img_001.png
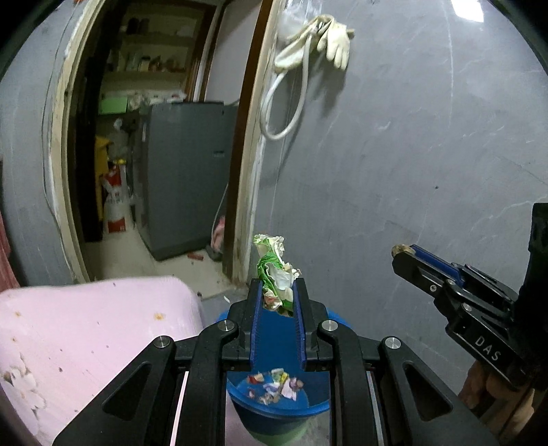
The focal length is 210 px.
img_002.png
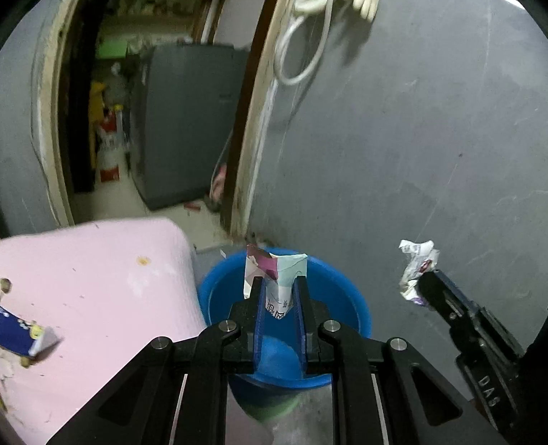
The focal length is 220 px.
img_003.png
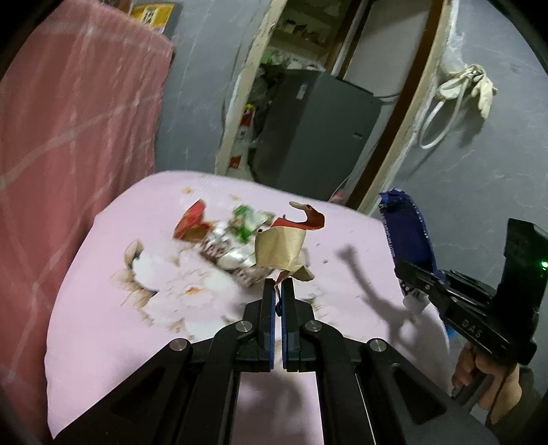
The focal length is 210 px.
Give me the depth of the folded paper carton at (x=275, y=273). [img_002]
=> 0.123 m.
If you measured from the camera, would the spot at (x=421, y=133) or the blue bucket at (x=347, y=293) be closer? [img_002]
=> The blue bucket at (x=347, y=293).
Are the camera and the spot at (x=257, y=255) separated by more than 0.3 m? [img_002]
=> No.
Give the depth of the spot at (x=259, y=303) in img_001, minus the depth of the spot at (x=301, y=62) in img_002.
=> -0.516 m.
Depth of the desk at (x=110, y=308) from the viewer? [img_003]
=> 0.117 m.
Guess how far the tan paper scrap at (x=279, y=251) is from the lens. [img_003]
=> 0.102 m.
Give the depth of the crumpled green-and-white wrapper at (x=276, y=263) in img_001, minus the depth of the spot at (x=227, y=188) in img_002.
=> -0.811 m.
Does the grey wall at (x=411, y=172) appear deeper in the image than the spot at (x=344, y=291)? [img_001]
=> No.
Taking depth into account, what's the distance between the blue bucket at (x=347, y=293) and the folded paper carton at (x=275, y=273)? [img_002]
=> 0.284 m.
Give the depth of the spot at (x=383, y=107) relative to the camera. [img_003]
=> 0.990 m.
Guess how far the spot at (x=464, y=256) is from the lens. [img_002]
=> 0.391 m.
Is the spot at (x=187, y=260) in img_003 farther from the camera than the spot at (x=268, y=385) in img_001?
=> No.
